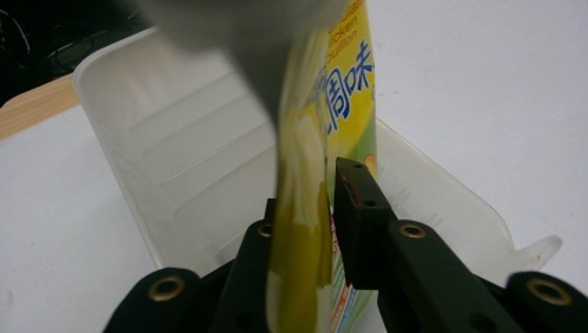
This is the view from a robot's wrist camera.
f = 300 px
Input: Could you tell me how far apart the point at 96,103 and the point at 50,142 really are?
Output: 136 mm
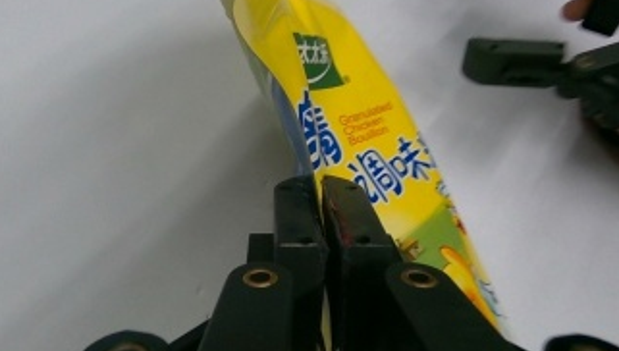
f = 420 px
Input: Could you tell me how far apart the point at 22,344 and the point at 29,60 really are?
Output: 114 mm
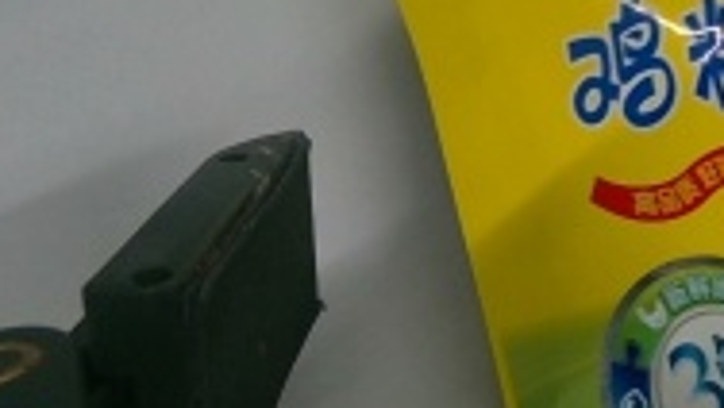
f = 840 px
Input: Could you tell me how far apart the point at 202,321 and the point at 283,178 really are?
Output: 23 mm
